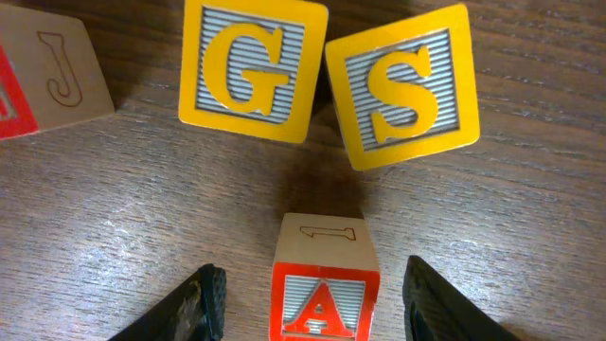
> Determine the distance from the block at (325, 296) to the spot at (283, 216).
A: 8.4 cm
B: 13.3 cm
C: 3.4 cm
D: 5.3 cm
C
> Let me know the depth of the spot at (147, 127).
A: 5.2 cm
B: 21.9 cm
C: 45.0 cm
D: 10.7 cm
D
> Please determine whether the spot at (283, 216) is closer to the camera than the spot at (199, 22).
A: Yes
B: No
B
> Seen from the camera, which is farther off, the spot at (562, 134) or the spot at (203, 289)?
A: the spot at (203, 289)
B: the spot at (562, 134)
B
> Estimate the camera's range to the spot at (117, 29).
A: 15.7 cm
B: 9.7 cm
B
